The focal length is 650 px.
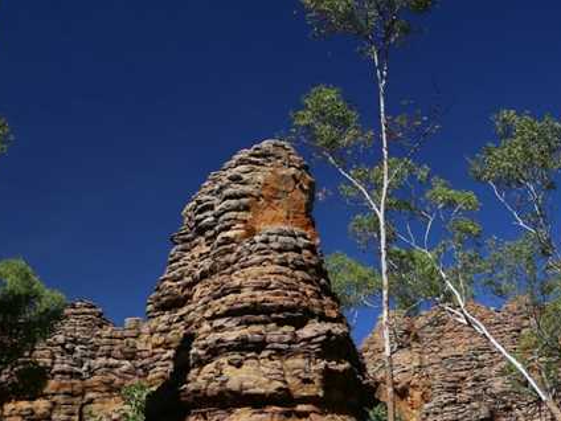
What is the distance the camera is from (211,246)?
785 inches

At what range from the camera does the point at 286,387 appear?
15569 millimetres

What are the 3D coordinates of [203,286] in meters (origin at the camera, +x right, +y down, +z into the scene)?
(-2.19, 2.22, 19.24)

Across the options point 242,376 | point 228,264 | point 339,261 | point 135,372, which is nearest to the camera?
point 242,376

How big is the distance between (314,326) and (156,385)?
5006 millimetres

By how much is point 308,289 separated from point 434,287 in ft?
38.5

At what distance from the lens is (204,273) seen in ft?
64.5

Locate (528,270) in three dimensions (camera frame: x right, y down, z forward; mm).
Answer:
(12660, 3064, 31749)

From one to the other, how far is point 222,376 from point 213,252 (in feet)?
14.8

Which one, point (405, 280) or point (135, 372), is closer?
point (135, 372)

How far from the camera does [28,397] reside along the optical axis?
22810 mm

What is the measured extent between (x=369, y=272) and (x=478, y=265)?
790 cm

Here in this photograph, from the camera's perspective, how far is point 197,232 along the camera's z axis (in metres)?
20.9

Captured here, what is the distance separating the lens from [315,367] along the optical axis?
16.0 meters

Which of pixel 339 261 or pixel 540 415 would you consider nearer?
pixel 540 415

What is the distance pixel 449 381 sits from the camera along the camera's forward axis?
120 ft

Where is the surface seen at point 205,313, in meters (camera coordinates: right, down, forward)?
(-1.99, 2.82, 18.14)

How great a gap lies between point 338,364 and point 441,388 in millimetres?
22302

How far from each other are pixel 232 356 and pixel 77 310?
1089cm

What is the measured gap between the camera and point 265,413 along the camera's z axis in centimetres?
1527

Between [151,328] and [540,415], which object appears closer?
[151,328]

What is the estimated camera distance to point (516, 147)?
2408 cm

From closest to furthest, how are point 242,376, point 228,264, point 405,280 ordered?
point 242,376 < point 228,264 < point 405,280
